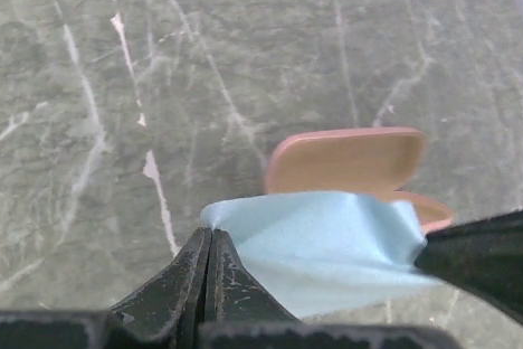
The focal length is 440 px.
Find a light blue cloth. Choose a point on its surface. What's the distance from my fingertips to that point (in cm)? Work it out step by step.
Where the fingertips would meet: pixel (235, 242), depth ≈ 14.9 cm
Light blue cloth: pixel (327, 252), depth ≈ 18.5 cm
Ahead = object depth - fingertip depth = 18.5 - 14.9 = 3.6 cm
Right of the fingertips ≈ 4.0 cm
Down from the fingertips ≈ 0.9 cm
Distance = √(ahead² + right² + down²) = √(3.6² + 4.0² + 0.9²) = 5.5 cm
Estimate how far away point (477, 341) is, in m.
0.391
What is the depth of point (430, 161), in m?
0.443
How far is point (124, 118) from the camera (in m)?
0.317
